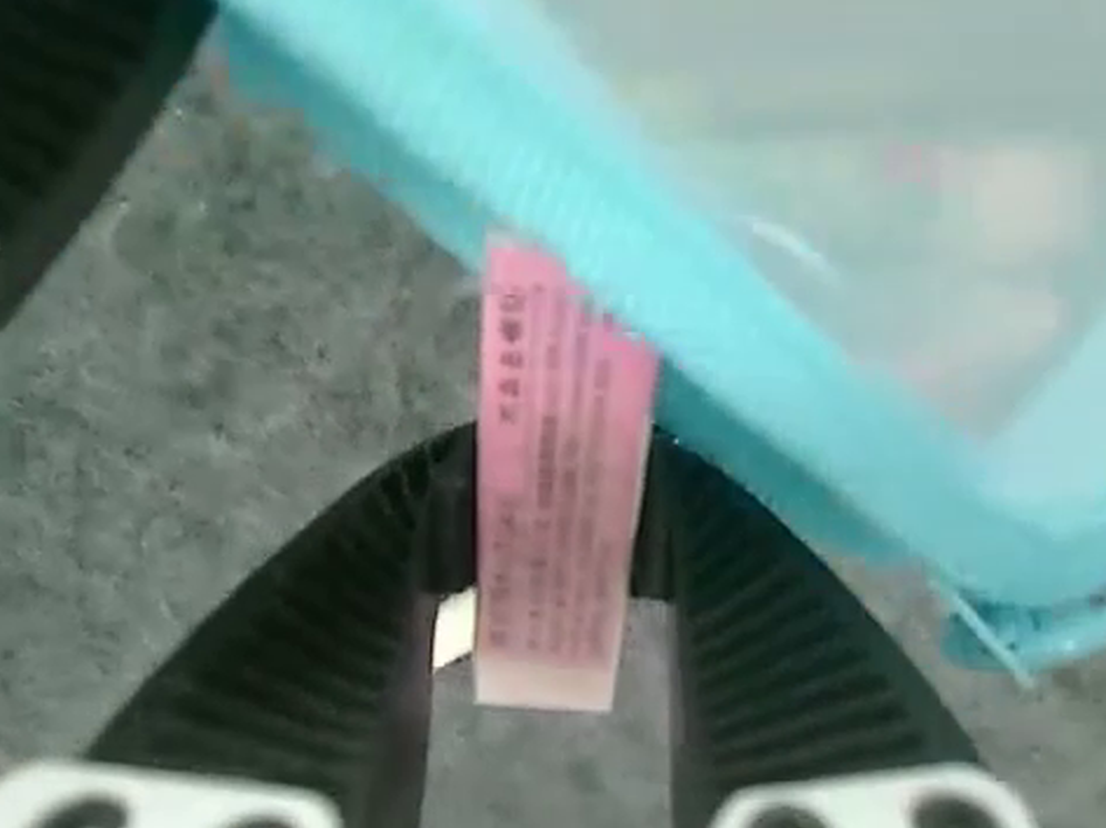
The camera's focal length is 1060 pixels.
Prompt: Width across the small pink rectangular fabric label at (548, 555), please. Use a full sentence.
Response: Measured across, the small pink rectangular fabric label at (548, 555) comes to 1.9 cm.

